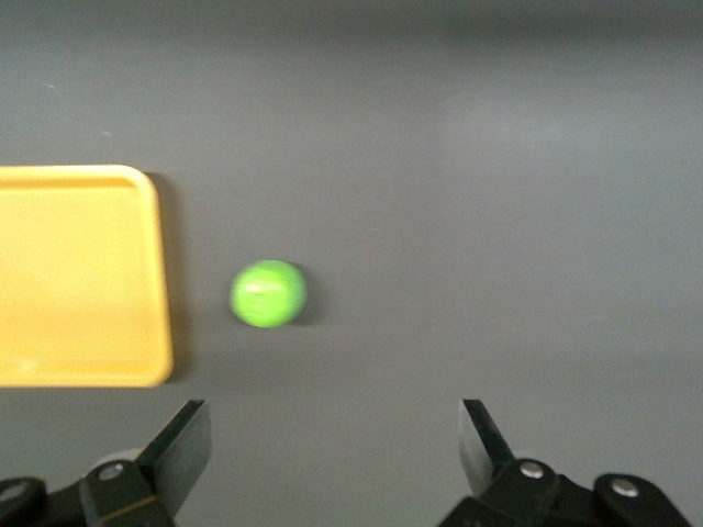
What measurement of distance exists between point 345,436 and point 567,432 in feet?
0.929

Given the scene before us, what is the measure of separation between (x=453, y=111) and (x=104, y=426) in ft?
1.950

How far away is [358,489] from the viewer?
55.9cm

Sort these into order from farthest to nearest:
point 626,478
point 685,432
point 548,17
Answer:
point 685,432 → point 548,17 → point 626,478

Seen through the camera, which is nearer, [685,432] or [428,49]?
[428,49]

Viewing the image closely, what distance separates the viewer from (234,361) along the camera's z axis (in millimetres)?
538

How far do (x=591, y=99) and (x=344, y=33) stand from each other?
28.8cm

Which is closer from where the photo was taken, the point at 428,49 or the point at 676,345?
the point at 428,49

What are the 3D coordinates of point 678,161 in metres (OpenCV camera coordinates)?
(0.371, -0.119, 0.483)

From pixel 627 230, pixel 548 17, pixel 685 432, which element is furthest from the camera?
pixel 685 432

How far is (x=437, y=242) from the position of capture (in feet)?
1.660

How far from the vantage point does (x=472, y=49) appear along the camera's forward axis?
0.472m

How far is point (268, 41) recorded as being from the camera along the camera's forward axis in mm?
478

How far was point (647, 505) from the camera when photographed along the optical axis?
9.0 cm

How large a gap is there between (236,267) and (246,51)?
0.250 m

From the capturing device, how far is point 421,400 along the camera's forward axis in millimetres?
537

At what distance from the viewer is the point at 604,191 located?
490mm

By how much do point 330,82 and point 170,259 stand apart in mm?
284

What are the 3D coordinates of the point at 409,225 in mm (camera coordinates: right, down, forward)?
(65, -47, 504)

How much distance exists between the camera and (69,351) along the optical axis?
541mm

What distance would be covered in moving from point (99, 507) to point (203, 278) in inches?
17.68

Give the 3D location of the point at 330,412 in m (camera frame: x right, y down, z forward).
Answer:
(-0.031, 0.189, 0.544)
